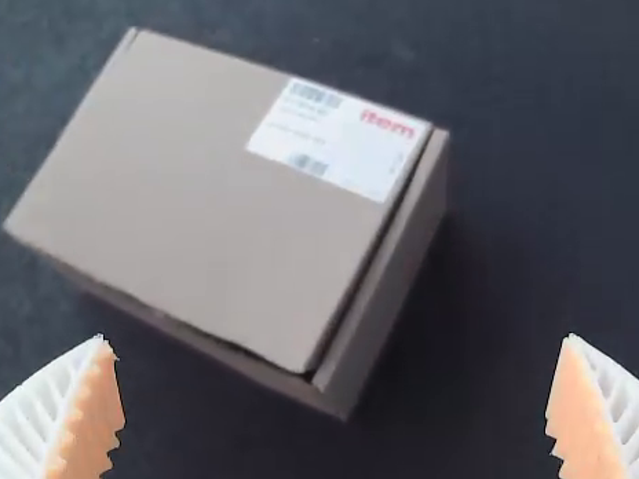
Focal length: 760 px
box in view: Yes.
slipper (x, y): No slipper in view.
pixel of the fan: No fan in this image.
